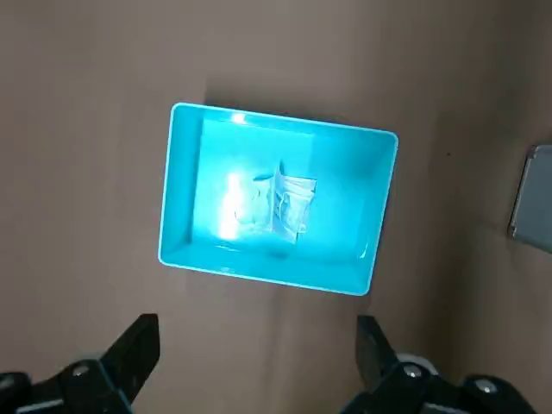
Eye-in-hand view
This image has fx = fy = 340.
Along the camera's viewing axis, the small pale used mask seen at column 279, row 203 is 0.578 m out.
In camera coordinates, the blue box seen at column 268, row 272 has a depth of 0.528 m.
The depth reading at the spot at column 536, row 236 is 0.500 m.
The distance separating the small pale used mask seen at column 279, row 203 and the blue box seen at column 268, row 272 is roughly 0.122 m.
